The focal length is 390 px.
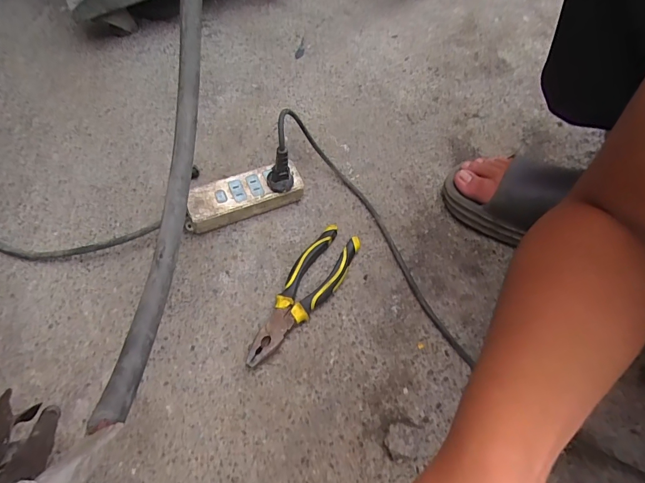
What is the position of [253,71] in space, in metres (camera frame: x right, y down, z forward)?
(-0.124, -0.305, 0.686)

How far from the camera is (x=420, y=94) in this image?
0.64 meters

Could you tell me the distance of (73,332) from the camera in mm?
432

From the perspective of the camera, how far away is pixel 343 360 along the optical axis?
43.4cm

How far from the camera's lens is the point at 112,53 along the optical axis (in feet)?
2.26

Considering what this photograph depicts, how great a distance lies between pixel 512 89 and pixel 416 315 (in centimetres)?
43.5

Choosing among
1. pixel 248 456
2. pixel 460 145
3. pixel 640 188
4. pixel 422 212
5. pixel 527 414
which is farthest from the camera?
pixel 460 145

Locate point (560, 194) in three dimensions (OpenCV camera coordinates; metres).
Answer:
(0.266, -0.053, 0.455)

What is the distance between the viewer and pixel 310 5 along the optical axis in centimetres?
77.0

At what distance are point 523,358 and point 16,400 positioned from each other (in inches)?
18.85

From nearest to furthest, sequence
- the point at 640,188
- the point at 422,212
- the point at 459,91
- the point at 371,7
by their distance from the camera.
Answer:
1. the point at 640,188
2. the point at 422,212
3. the point at 459,91
4. the point at 371,7

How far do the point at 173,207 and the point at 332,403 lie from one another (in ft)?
0.86

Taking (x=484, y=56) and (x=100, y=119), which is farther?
(x=484, y=56)

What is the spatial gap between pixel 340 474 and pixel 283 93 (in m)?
0.55

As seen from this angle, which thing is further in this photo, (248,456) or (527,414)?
(248,456)

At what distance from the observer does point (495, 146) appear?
597 mm

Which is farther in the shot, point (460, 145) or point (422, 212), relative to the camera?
point (460, 145)

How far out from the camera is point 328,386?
0.42 m

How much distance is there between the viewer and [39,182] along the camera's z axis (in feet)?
1.75

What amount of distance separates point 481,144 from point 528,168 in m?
0.12

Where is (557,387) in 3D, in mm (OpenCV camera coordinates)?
(134, 84, 232)

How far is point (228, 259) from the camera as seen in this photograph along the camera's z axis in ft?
1.59

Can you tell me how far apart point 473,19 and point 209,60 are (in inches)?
19.44
